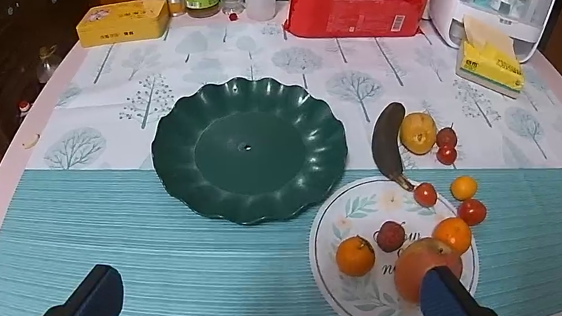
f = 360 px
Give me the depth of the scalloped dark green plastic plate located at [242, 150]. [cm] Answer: 45.0cm
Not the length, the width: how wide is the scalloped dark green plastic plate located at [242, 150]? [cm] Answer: 24.0cm
